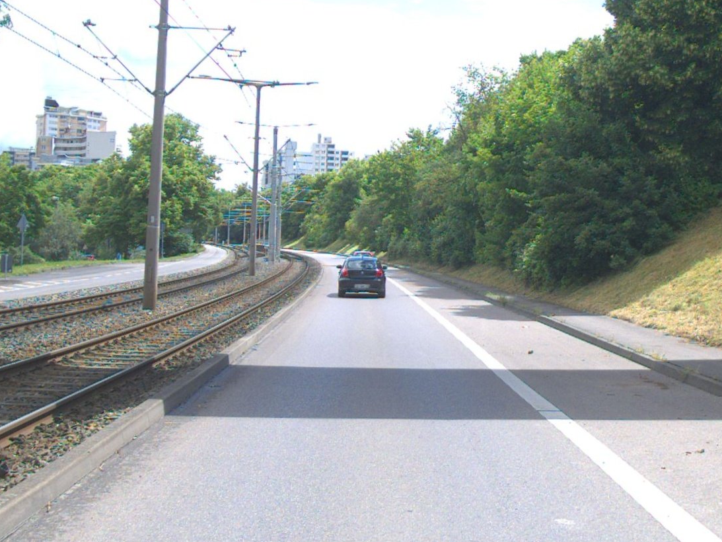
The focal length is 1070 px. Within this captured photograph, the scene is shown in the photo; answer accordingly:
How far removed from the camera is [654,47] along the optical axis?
100ft

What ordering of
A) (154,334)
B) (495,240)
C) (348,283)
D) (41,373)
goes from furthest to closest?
(495,240), (348,283), (154,334), (41,373)

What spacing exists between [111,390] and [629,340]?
1001cm

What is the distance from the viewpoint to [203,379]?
42.0ft

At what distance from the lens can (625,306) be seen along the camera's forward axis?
86.9ft

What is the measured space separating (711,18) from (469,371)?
18637 mm

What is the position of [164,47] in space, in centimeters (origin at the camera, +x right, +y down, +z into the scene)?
(-515, -558, 2817)

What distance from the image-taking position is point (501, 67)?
229 feet

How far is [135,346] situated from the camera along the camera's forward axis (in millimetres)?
19166

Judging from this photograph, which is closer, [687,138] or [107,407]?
[107,407]

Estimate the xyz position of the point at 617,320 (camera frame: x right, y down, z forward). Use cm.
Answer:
(598, 109, 2458)

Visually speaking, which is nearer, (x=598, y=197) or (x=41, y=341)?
(x=41, y=341)

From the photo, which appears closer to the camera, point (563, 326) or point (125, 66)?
point (563, 326)

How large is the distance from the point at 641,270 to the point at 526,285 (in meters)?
11.6

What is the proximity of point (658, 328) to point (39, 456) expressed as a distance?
15.7 metres

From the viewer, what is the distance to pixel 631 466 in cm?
820

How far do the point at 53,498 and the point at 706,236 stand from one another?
2508 cm

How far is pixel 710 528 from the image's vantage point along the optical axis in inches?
248

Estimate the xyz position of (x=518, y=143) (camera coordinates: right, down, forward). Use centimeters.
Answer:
(621, -479, 4175)

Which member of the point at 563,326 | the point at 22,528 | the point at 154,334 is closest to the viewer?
the point at 22,528

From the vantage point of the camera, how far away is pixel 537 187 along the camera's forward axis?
3379cm

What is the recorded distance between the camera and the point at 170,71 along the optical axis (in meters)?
28.4

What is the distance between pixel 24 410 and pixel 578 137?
89.3ft
